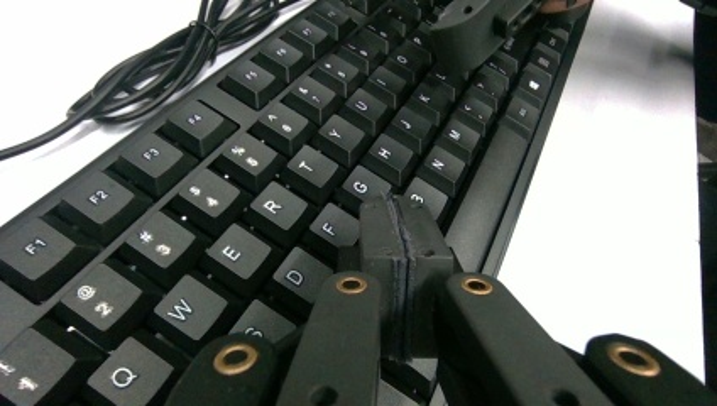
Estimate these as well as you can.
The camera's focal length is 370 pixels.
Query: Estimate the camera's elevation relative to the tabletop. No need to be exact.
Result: ~5 in
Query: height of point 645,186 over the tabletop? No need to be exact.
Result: ~0 in
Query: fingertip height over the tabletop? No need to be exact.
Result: ~1 in
